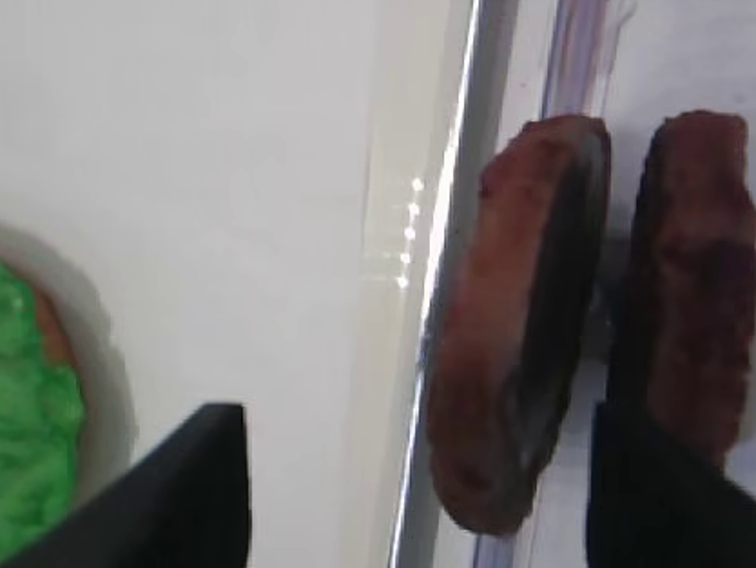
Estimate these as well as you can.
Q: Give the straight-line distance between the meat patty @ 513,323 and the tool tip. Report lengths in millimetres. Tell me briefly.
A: Approximately 40 millimetres.
